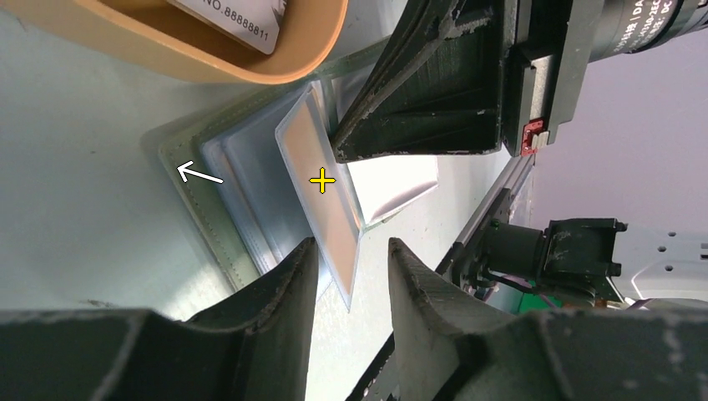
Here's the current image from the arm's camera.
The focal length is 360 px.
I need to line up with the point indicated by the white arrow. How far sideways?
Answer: Left 60 millimetres
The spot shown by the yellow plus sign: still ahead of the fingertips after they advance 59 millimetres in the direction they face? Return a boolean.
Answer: False
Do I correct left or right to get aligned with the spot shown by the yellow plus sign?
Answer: Left
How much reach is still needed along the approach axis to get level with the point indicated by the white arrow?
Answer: 7 millimetres
